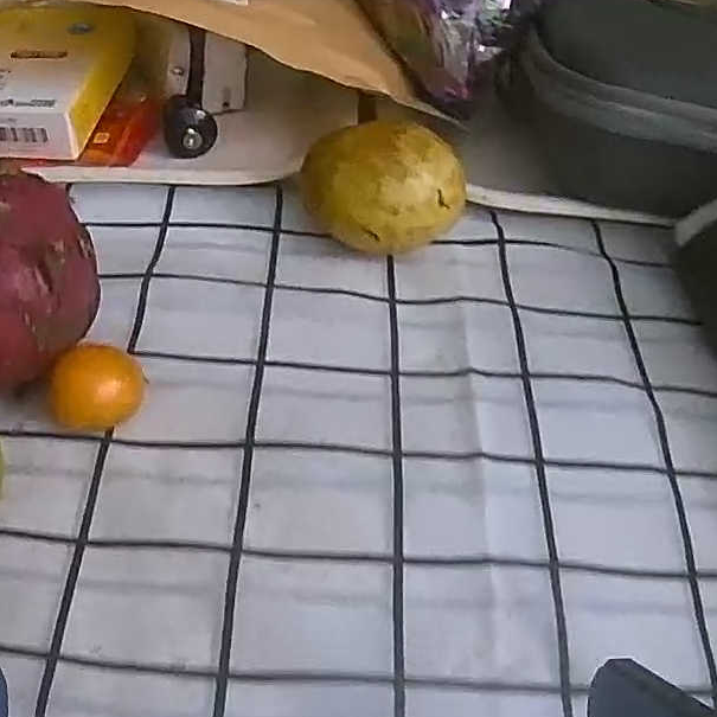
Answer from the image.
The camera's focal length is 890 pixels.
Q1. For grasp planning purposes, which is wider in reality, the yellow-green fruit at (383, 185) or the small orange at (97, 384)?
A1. the yellow-green fruit

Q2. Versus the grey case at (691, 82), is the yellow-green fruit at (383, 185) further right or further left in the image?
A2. left

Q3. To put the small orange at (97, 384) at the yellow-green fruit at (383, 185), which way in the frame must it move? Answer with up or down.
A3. up

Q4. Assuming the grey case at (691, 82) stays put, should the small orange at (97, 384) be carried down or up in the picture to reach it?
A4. up

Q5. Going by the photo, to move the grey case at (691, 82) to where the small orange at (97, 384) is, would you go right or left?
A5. left

